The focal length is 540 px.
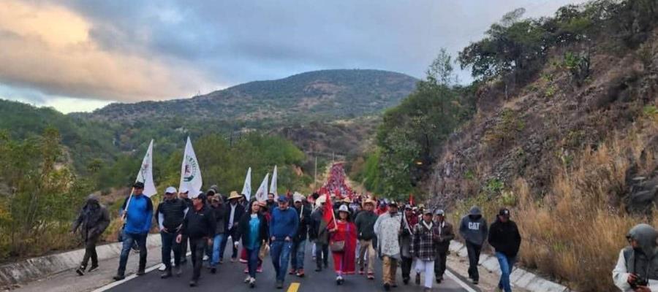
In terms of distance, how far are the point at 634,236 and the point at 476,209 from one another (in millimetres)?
6663

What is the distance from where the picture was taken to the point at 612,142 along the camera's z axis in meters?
17.1

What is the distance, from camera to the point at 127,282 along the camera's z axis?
1014 cm

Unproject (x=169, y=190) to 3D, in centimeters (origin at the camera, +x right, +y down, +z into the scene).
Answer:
(-330, 92, 1112)

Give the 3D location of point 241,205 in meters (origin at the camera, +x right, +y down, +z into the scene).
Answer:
(-2.35, 1.60, 14.40)

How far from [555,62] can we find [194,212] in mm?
26671

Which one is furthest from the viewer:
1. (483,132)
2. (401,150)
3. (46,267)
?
(401,150)

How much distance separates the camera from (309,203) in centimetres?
1659

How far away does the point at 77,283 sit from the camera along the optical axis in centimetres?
998

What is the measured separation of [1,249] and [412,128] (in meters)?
35.6

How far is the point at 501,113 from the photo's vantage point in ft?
101

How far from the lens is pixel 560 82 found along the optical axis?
94.4ft

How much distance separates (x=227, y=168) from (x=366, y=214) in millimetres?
28986

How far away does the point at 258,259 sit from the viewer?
11133mm

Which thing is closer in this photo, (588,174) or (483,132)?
(588,174)

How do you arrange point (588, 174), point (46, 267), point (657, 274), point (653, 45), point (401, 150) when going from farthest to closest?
point (401, 150), point (653, 45), point (588, 174), point (46, 267), point (657, 274)

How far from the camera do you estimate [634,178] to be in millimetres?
12641

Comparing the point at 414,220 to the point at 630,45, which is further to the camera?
the point at 630,45

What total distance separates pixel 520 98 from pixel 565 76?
9.87 ft

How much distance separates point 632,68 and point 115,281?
63.8 feet

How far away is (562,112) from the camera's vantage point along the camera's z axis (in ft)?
78.8

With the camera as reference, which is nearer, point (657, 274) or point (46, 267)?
point (657, 274)

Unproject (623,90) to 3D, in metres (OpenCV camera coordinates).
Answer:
(10.99, -2.09, 20.00)
